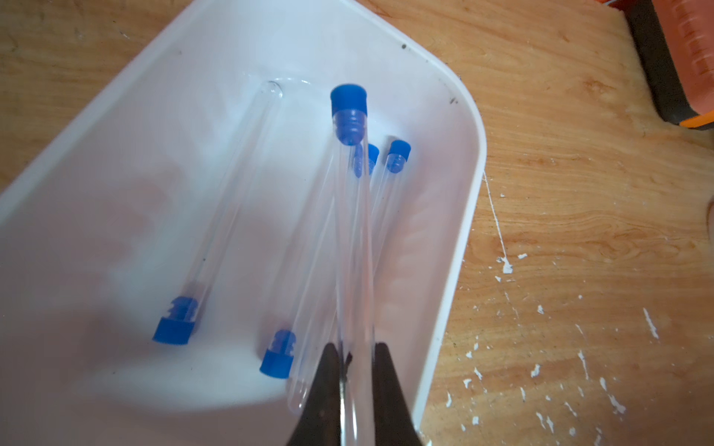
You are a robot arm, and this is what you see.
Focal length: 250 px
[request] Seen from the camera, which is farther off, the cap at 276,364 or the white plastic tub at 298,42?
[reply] the white plastic tub
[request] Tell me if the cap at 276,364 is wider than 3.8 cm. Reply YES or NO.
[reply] NO
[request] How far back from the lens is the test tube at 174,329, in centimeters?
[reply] roughly 12.2 cm
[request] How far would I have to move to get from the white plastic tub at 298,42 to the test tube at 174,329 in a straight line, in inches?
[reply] roughly 6.8 in
